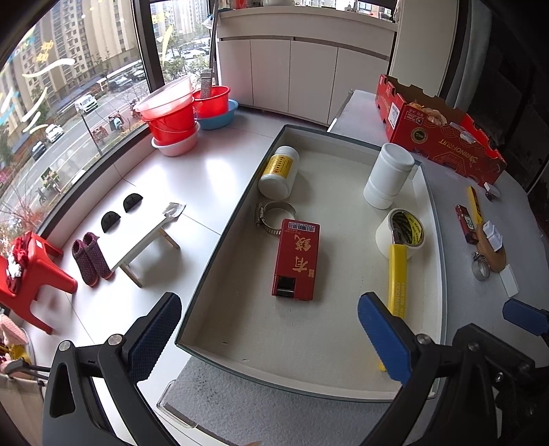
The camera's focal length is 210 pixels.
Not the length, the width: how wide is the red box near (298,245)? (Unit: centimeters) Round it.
roughly 3 cm
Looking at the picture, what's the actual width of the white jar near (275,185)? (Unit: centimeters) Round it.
roughly 3 cm
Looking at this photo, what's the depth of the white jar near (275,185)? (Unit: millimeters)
roughly 207 mm
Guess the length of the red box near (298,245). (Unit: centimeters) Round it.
roughly 7 cm
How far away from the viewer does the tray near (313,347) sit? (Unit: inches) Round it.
roughly 6 in
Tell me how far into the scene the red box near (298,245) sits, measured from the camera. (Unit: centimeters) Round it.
roughly 18 cm
